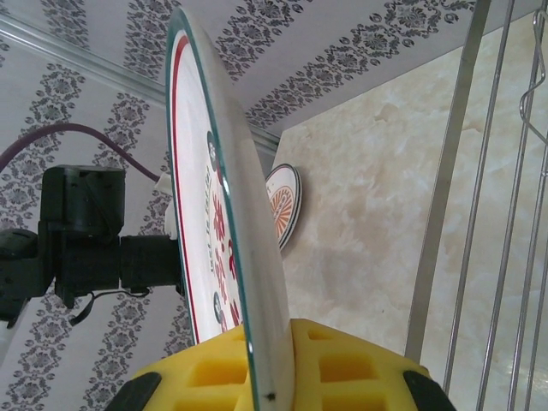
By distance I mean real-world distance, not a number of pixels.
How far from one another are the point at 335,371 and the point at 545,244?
0.886 feet

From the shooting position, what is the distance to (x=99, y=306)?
0.706 m

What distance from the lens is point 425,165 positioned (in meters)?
0.387

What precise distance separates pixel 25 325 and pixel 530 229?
81.6 centimetres

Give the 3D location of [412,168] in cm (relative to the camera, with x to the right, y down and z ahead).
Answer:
(16.6, -4.9, 40.4)

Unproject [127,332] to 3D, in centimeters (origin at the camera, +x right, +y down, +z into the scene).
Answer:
(-32.0, 26.9, 72.8)

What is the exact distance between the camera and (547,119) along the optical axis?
28.3cm

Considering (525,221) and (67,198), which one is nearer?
(525,221)

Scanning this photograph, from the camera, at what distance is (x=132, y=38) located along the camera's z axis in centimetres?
58.6

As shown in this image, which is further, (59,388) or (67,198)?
(59,388)

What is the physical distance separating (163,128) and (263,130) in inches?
9.33

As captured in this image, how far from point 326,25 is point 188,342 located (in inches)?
27.69

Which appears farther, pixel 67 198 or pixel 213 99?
pixel 67 198

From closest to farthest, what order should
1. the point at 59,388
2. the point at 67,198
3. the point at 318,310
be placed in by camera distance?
the point at 67,198
the point at 318,310
the point at 59,388

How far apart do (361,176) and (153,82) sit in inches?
20.08

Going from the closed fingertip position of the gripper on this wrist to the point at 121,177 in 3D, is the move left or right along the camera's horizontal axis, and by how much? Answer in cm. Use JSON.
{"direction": "left", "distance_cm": 15.0}

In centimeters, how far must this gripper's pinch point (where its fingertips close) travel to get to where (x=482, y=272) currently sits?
27.1

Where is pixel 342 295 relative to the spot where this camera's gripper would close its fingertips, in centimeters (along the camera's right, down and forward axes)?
(8.9, 8.0, 35.3)

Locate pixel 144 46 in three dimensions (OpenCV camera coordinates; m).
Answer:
(-0.235, -0.294, 0.604)

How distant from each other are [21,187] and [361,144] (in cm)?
64.4

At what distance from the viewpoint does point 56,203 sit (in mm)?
307

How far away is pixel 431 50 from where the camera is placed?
0.416m

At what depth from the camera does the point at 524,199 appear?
280mm

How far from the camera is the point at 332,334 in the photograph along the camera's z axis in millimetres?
81

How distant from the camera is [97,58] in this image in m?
0.684

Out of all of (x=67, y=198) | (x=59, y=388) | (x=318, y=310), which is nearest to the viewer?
(x=67, y=198)

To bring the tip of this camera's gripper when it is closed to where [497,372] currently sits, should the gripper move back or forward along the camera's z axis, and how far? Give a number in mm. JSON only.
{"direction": "forward", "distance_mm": 165}
